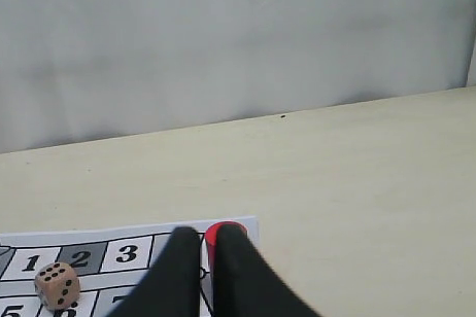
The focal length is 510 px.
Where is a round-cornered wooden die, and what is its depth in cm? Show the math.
Position in the image: (58, 282)
Edge pixels: (48, 264), (66, 307)
Size in the image = √((66 - 48)² + (307 - 264)²) = 47 px
Real size ≈ 3.8 cm
Depth = focal length · real size / size in the image = 510 · 3.8 / 47 = 41.2 cm
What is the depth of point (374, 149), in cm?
60.5
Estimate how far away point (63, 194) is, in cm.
59.9
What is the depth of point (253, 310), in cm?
7.8
